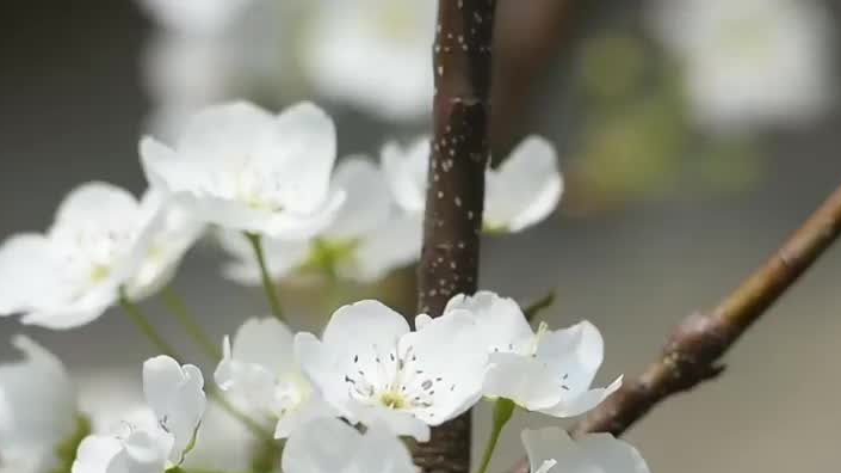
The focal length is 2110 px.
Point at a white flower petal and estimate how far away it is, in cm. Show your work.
Pixel: (174, 398)
Edge pixels: (162, 355), (181, 456)
Size in the image = √((181 - 162)² + (456 - 355)²) = 103 px
Real size ≈ 1.3 cm
Depth = focal length · real size / size in the image = 2110 · 1.3 / 103 = 26.6 cm
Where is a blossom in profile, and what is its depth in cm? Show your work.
Pixel: (251, 169)
Edge pixels: (142, 159), (332, 174)
Size in the image = √((332 - 142)² + (174 - 159)²) = 191 px
Real size ≈ 2.6 cm
Depth = focal length · real size / size in the image = 2110 · 2.6 / 191 = 28.7 cm
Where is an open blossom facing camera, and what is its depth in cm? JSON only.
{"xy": [87, 257], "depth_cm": 31.1}
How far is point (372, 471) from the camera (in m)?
0.242
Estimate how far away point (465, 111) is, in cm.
27.2
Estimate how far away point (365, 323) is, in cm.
25.7
